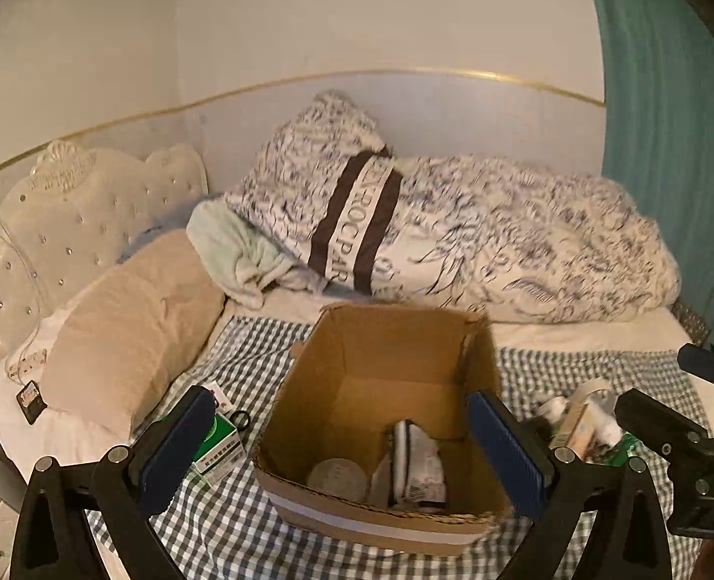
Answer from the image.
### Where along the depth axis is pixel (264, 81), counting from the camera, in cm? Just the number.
116.0

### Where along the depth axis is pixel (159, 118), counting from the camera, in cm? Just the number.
116.5

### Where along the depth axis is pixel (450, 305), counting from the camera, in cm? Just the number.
58.9

